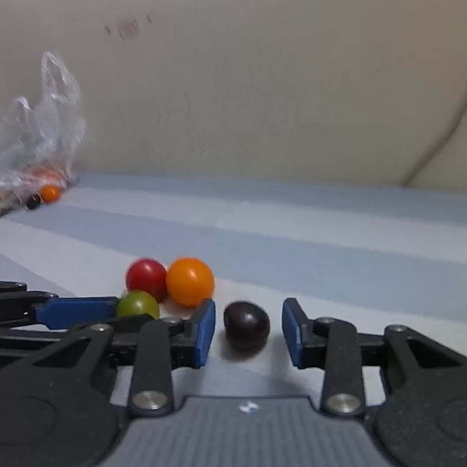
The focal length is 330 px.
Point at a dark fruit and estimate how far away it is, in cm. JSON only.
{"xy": [246, 331], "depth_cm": 15.4}
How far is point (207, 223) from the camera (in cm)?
30.8
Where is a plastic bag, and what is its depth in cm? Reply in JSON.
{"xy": [30, 158], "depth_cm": 43.4}
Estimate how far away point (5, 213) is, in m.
0.442
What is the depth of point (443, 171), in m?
0.306
